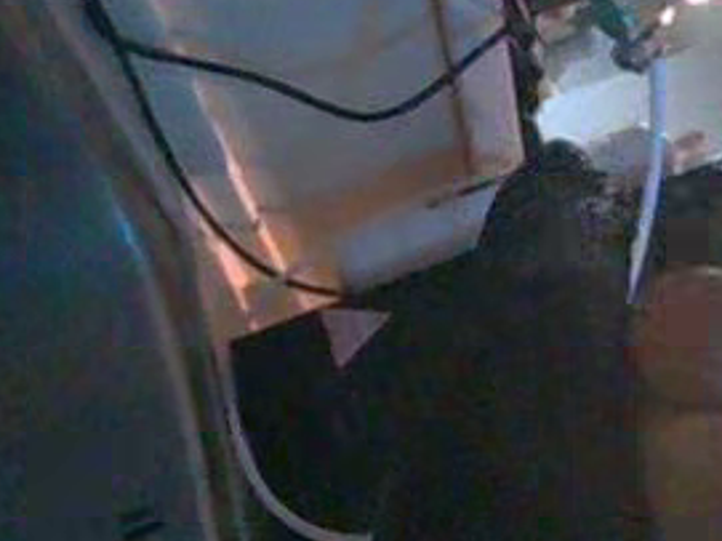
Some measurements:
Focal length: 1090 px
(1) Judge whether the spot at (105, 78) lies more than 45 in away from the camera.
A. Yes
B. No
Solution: B. No
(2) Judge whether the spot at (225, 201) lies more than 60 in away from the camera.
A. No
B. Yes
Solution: A. No
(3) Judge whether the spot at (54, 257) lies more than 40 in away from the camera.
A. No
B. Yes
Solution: A. No
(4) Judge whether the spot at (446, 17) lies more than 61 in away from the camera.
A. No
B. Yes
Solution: A. No
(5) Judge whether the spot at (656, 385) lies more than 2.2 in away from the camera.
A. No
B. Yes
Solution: B. Yes
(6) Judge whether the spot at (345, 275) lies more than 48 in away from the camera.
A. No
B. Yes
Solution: A. No
